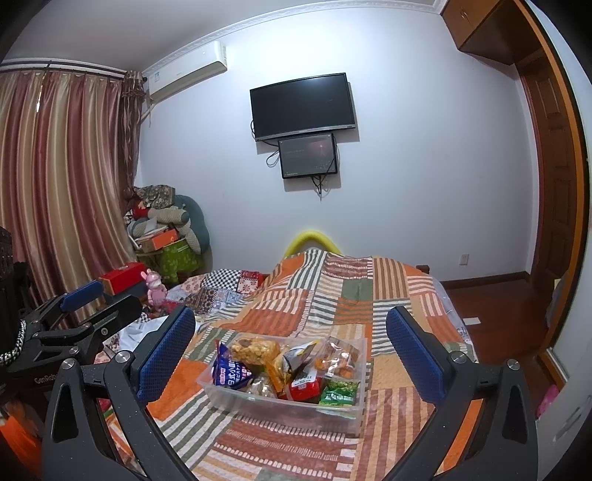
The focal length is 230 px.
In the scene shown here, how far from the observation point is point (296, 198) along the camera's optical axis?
167.2 centimetres

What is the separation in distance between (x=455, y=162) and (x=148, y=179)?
2740mm

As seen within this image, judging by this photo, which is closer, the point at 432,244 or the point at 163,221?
the point at 432,244

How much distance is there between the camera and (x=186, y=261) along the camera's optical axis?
1.725m

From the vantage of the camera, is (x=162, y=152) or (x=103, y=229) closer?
(x=103, y=229)

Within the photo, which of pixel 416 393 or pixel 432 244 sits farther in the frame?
pixel 432 244

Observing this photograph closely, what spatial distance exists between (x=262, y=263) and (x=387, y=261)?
1209 mm

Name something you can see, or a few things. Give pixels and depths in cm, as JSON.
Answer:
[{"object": "snack packets", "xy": [292, 370], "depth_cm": 31.1}]

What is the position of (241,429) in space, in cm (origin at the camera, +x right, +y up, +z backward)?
(-7.5, -28.5, -26.6)

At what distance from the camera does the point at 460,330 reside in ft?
1.558

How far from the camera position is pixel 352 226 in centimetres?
163.2

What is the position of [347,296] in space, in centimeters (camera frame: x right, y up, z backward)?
(19.4, -16.8, -73.2)

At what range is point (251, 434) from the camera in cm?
25.4

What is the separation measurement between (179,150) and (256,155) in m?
0.783

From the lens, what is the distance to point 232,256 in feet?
6.370

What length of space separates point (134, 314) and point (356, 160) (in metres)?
1.606

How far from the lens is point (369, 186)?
4.962 feet

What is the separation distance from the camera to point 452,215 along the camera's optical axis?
55.28 inches
